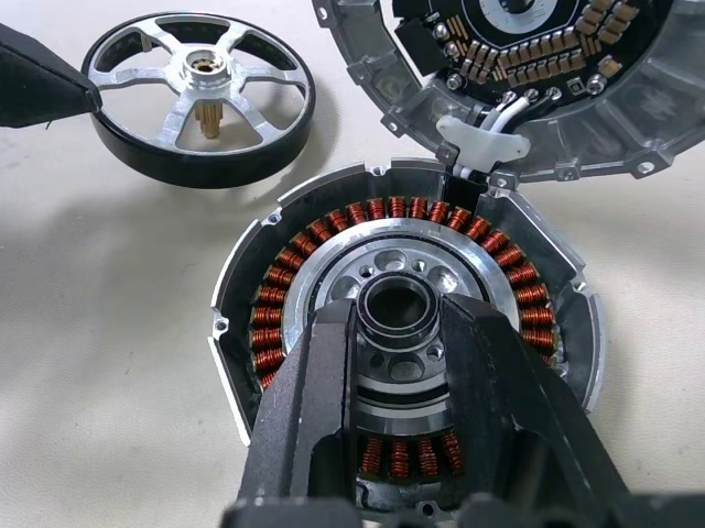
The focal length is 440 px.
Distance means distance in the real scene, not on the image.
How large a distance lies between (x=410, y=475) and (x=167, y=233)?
0.385ft

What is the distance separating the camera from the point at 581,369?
0.101 meters

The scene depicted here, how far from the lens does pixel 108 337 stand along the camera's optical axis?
137 millimetres

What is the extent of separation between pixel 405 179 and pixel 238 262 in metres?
0.054

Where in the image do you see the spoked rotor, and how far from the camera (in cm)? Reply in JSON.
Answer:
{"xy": [199, 97], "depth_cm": 15.0}

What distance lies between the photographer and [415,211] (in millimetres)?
126

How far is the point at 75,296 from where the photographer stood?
0.477ft

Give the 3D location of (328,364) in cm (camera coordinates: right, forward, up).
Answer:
(-0.3, 7.1, -1.6)

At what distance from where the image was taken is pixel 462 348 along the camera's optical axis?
0.280ft

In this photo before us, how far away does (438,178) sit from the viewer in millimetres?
127

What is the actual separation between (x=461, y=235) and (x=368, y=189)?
3.1cm

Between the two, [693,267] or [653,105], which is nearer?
[653,105]

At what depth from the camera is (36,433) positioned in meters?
0.122

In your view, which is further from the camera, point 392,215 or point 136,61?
point 136,61

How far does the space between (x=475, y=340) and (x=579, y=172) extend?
0.173ft

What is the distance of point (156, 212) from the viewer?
16.2 centimetres

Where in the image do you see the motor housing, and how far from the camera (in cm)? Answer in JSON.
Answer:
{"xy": [401, 329], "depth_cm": 9.9}

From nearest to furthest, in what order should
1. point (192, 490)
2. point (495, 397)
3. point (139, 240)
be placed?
point (495, 397) → point (192, 490) → point (139, 240)

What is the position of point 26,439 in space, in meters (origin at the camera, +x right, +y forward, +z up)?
(-0.091, 0.121, -0.050)
